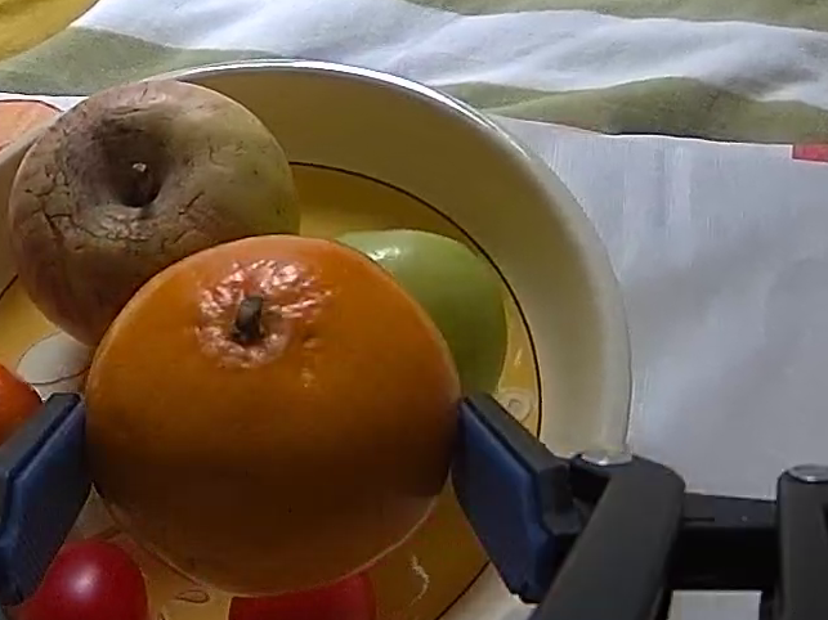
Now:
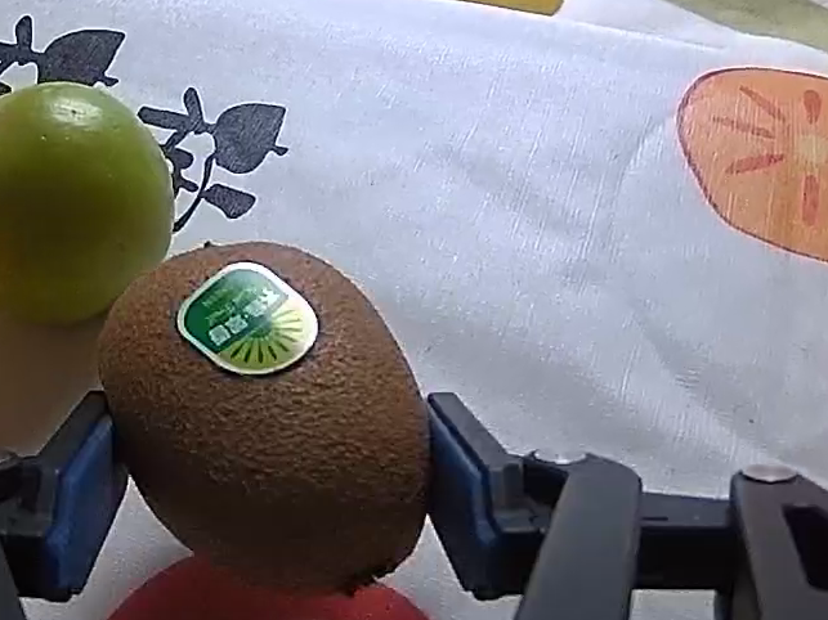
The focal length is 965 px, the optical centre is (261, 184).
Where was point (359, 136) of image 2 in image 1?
out of view
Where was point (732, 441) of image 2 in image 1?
out of view
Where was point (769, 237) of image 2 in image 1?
out of view
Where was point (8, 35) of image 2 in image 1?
out of view
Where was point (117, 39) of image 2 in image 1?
out of view
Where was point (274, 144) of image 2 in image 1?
out of view
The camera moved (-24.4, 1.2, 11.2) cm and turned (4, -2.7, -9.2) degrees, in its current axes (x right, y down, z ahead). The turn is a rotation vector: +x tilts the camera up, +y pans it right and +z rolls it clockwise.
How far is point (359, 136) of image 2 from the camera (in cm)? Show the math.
In image 1: out of view, so can't triangulate
Estimated depth: about 25.4 cm
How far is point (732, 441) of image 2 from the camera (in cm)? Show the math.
In image 1: out of view, so can't triangulate
Estimated depth: about 17.4 cm
